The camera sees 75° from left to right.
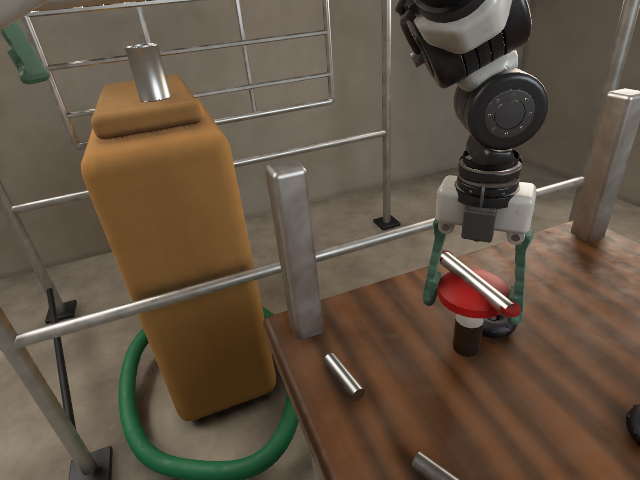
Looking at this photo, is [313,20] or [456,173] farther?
[456,173]

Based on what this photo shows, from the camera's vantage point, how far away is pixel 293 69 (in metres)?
2.370

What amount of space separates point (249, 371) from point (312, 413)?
0.918m

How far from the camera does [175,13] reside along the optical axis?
2045 mm

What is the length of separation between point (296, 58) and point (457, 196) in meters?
2.141

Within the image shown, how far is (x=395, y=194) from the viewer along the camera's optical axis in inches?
110.73

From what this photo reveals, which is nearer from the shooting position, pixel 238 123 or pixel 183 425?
pixel 183 425

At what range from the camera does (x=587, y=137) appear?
2590mm

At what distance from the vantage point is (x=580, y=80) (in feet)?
8.327

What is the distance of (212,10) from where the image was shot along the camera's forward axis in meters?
2.096

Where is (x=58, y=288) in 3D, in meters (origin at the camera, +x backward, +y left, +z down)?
(-2.189, 1.362, 0.253)

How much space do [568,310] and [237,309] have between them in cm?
88.1

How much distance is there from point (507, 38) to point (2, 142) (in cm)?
239.6

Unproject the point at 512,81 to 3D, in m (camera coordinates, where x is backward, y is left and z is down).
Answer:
(-0.373, -0.171, -0.141)

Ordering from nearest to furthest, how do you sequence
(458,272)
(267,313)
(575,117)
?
(458,272) < (267,313) < (575,117)

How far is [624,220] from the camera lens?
7.533 ft

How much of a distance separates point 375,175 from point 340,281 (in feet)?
3.643

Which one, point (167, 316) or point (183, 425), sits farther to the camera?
point (183, 425)

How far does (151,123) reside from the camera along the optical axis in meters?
1.041

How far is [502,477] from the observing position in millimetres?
438

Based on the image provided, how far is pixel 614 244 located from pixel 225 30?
203.4 centimetres

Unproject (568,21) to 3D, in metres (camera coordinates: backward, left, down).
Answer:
(-2.514, -1.486, -1.307)

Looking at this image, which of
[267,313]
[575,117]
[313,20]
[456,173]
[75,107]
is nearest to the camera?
[267,313]
